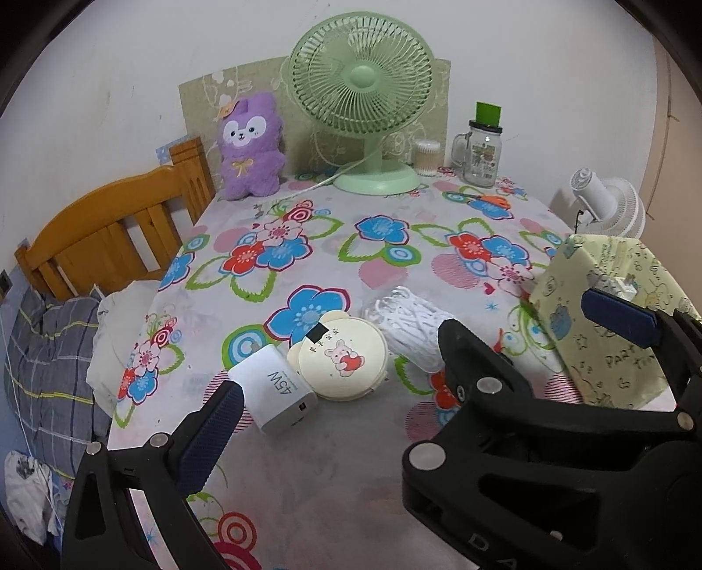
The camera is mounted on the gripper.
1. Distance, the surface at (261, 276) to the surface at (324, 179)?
approximately 28.5 cm
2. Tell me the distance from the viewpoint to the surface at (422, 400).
approximately 19.5 cm
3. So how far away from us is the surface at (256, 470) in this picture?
approximately 15.9 cm
